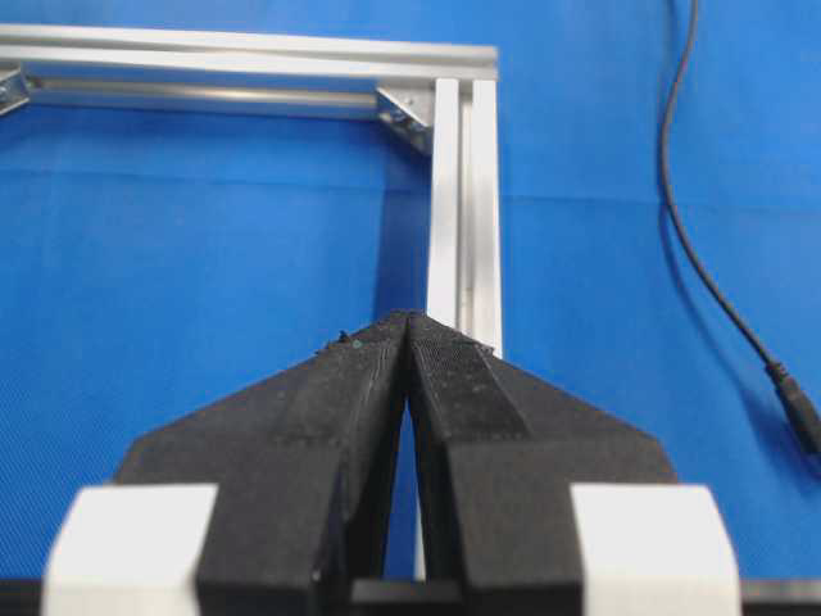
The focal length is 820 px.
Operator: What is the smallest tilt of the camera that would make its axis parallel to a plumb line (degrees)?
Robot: 36 deg
